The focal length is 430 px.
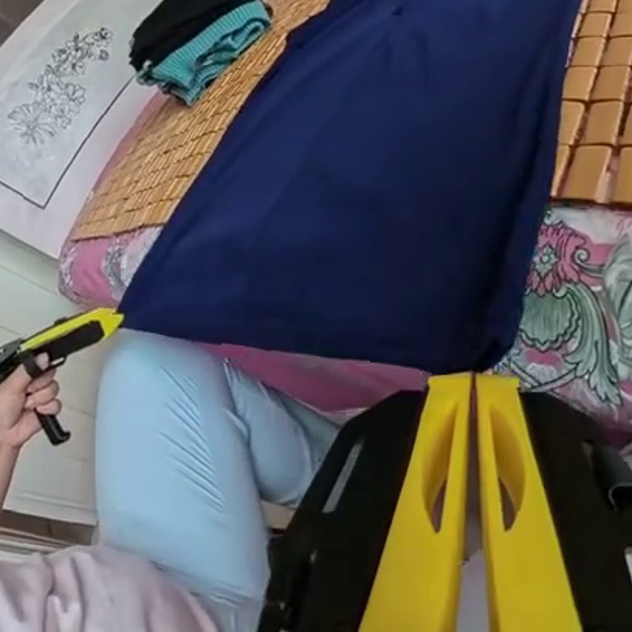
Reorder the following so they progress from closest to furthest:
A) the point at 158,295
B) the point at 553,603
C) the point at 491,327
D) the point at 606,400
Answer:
the point at 553,603
the point at 606,400
the point at 491,327
the point at 158,295

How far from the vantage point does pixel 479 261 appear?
0.260 metres

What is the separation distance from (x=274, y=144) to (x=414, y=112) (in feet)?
0.665

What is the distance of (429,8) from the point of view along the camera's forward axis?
0.461 metres

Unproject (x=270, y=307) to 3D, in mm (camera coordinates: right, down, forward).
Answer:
(-42, -8, 404)

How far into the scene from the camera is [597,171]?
216 millimetres

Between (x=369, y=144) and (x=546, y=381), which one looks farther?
(x=369, y=144)

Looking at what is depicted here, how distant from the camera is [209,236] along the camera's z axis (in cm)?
51.8

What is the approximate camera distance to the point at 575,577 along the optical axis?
0.167 feet

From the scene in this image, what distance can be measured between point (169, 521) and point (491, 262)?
48.2 centimetres

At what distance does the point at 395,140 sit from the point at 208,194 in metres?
0.300

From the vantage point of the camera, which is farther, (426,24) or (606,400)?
(426,24)

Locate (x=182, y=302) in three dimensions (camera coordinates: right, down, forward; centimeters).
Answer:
(-16.4, -1.8, 53.8)

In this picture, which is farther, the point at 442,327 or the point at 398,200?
the point at 398,200

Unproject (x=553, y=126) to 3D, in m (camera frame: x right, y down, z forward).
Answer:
(0.149, -0.135, 0.252)

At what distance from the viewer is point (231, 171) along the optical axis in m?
0.565

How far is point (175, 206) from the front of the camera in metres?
0.665

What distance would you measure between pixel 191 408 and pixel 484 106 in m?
0.514

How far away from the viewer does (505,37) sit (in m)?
0.338

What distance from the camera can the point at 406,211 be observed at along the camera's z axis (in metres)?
0.319

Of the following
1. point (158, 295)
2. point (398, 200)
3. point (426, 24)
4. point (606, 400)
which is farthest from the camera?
point (158, 295)

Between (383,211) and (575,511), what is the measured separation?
0.300m

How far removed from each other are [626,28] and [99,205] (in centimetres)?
124.0
